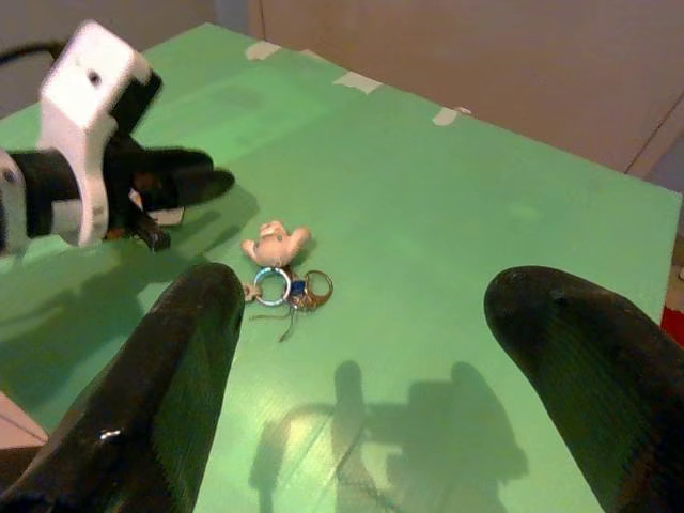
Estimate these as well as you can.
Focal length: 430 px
- sensor-to-spot at (82,310) distance: 305 millimeters
- depth excess of the spot at (283,296) over the spot at (407,453): 54 millimeters
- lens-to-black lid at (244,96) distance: not visible
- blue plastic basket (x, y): no blue plastic basket in view
- pale figure charm (x, y): (274,243)
